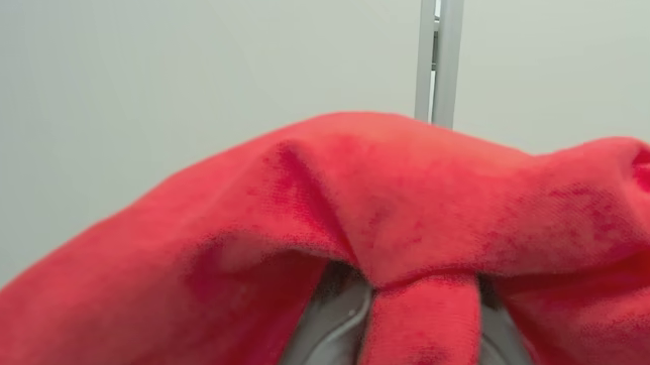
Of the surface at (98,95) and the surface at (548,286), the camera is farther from the surface at (98,95).
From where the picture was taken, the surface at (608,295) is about 0.079 m away.
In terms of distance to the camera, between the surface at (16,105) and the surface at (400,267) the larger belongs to the surface at (16,105).
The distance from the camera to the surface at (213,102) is 0.723 m.
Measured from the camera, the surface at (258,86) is 0.742 m away.
